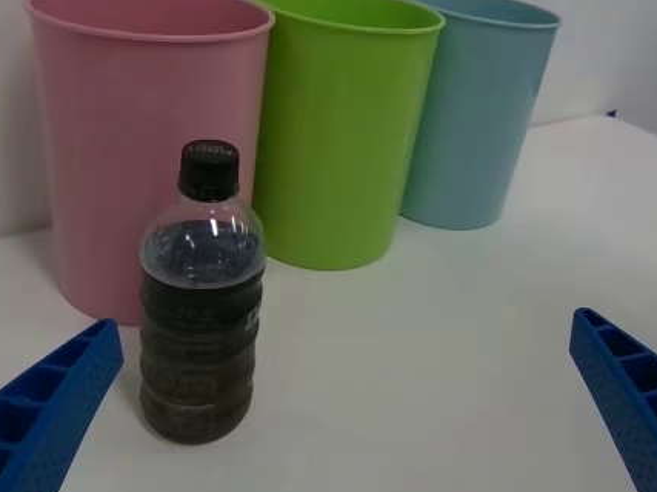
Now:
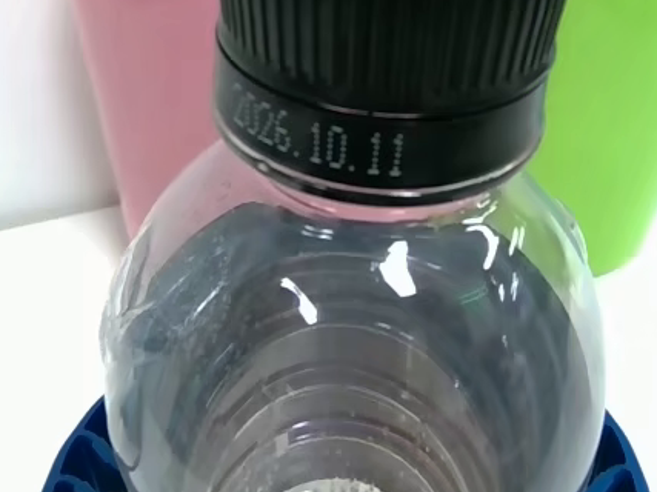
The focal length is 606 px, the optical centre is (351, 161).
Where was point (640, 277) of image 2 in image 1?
[379, 264]
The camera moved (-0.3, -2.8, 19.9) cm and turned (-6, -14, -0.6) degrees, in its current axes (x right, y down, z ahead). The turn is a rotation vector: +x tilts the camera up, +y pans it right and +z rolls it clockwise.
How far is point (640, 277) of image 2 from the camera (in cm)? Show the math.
Same point in image 1: (379, 264)
Lens distortion: small
Without the rotation = (379, 264) rotated by (6, 14, 0.6) degrees = (530, 203)
Disparity in x = 530 - 640 = -110 px
Pixels from centre = 530 - 351 = 179 px
Depth = (focal length * move right - pixels from centre * move ahead) / disparity = (606 * (-0.3) - 179 * 19.9) / (-110) = (-181.8 - 3562.1) / (-110) = -3743.9 / (-110) = 34.0 cm
